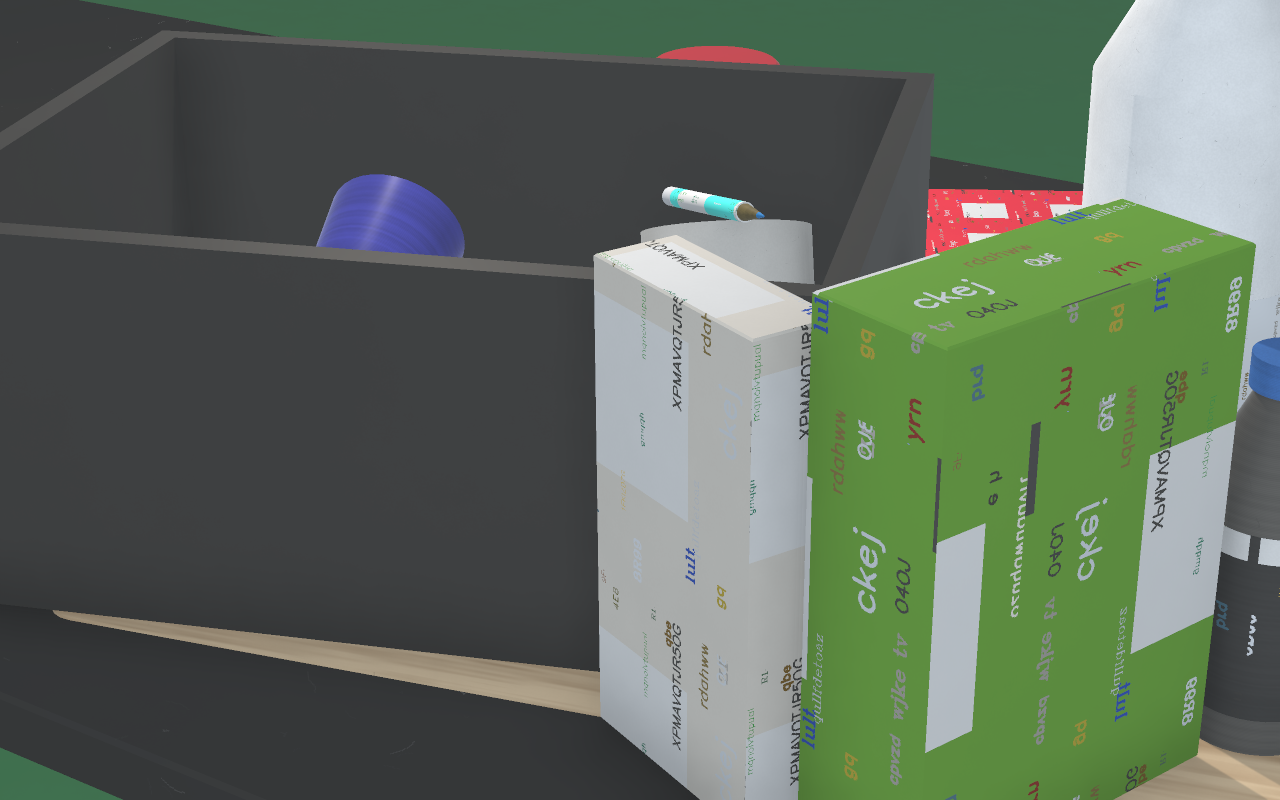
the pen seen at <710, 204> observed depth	104 centimeters
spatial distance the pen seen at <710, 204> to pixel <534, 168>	13 centimeters
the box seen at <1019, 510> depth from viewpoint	73 centimeters
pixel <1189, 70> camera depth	82 centimeters
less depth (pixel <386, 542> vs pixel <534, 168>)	pixel <386, 542>
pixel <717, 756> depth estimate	81 centimeters
